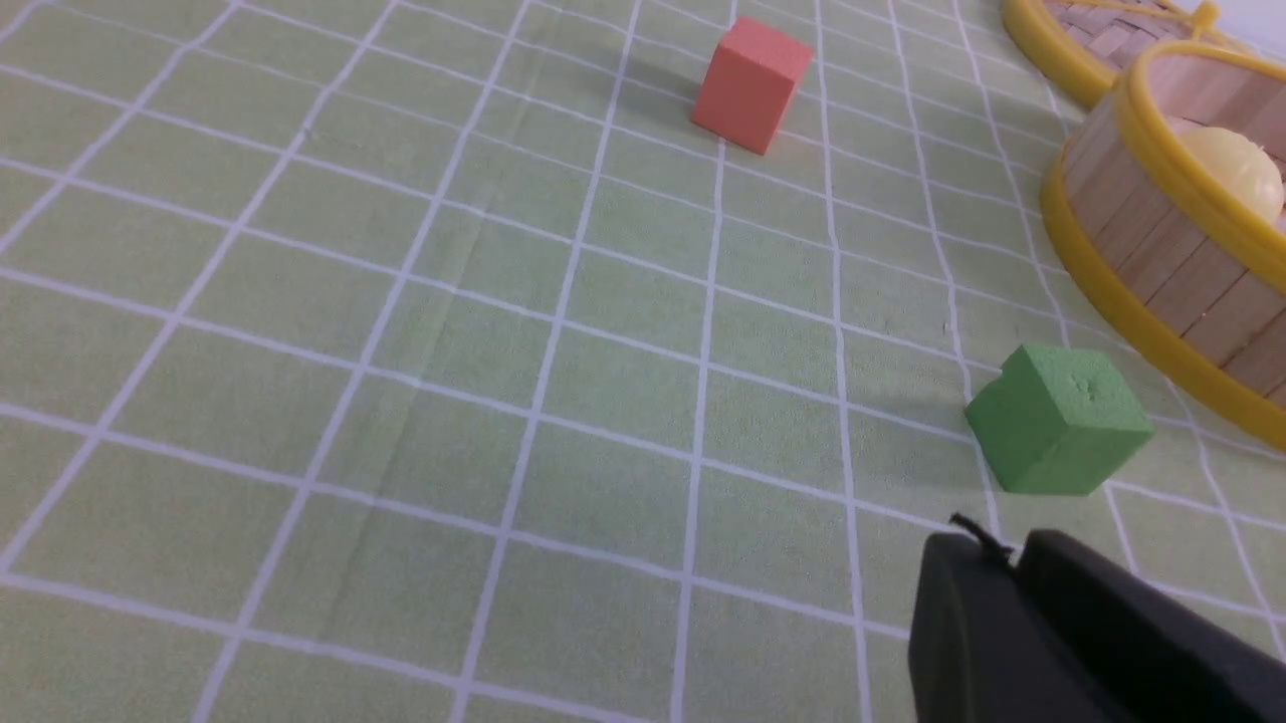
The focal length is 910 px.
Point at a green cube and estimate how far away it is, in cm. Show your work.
Location: (1058, 419)
Edge pixels: (995, 476), (1114, 366)
Size in pixels = √((1114 - 995)² + (476 - 366)²) = 162 px
Actual size ≈ 5.2 cm
Depth = focal length · actual size / size in pixels = 910 · 5.2 / 162 = 29.2 cm
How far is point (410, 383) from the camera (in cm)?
24.6
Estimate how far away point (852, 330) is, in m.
0.320
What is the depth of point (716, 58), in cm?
36.2
